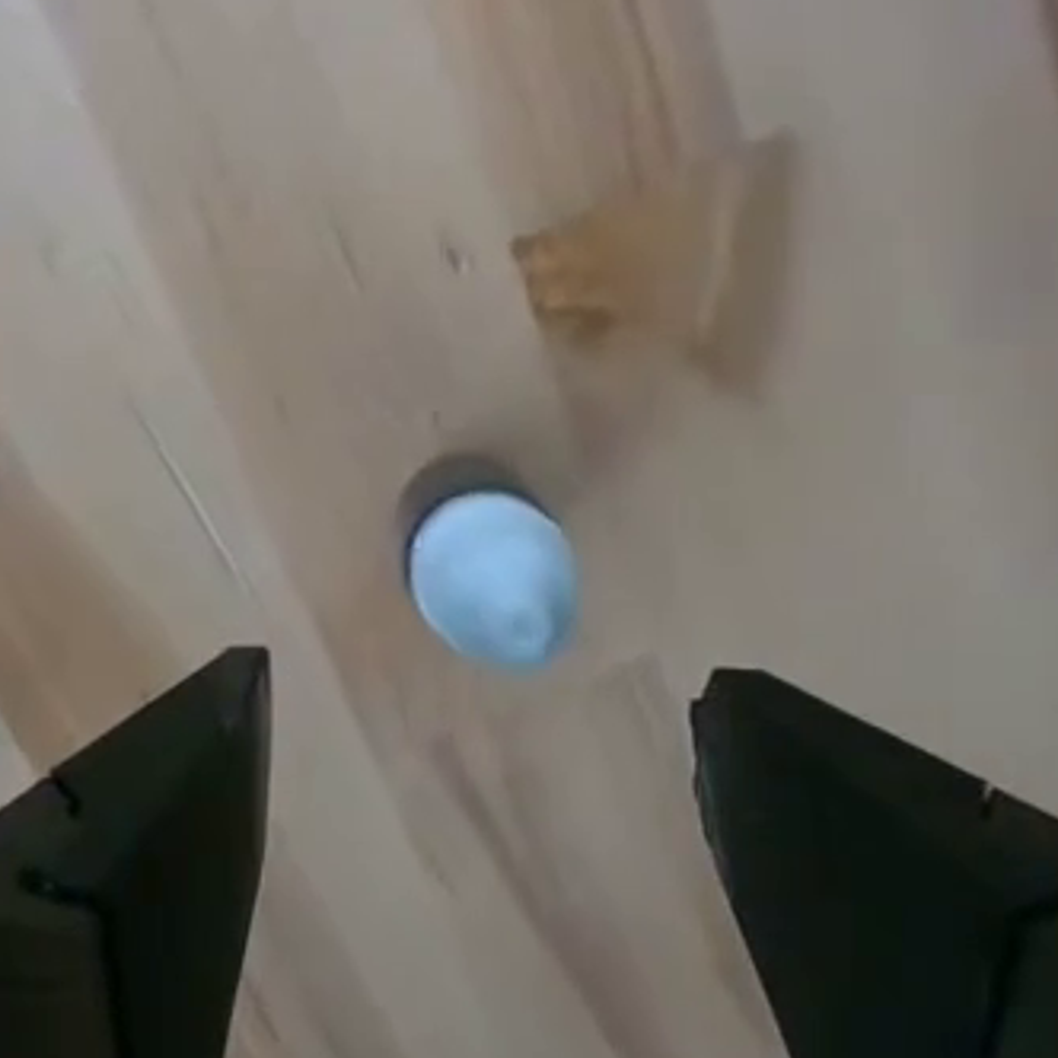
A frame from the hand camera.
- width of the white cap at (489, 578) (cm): 1.9
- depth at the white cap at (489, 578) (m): 0.110
